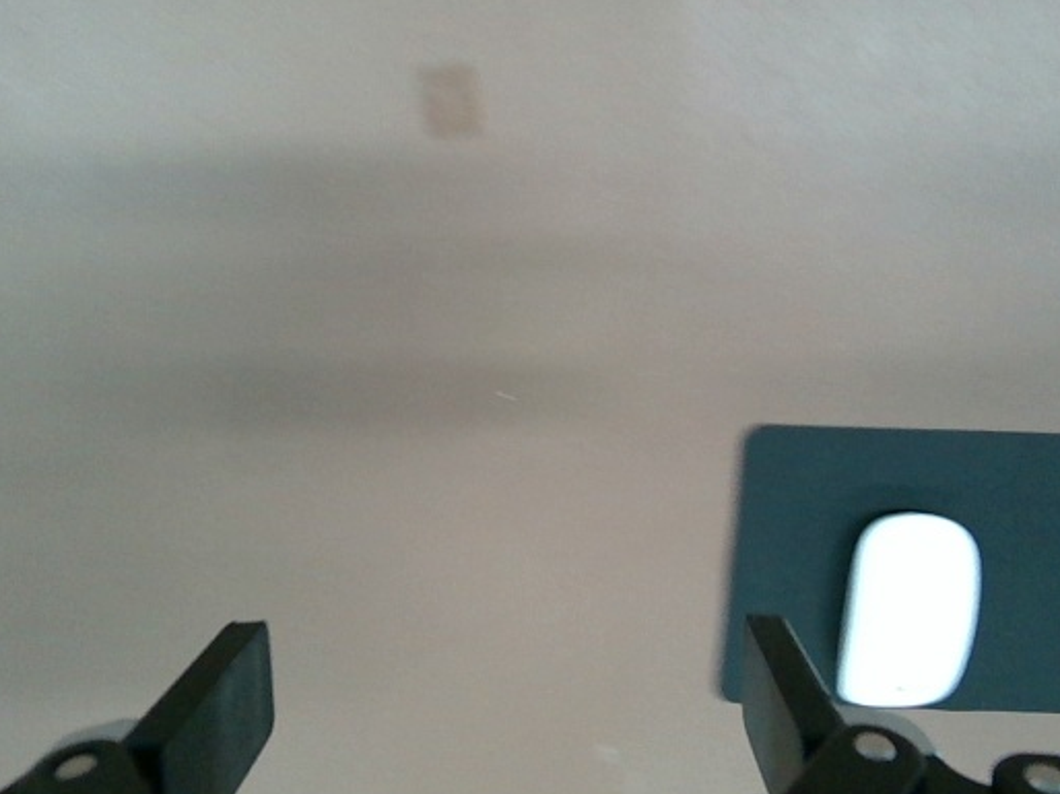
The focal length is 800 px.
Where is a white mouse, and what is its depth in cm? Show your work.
Location: (914, 584)
Endpoints: (846, 602), (977, 621)
Apparent span = sqrt((977 - 846)^2 + (621 - 602)^2) = 132 px
Real span: about 6.8 cm
Depth = focal length * real span / apparent span = 800 * 6.8 / 132 = 41.2 cm
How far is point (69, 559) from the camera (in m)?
0.413
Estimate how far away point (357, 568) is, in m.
0.412
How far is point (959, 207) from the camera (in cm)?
35.5
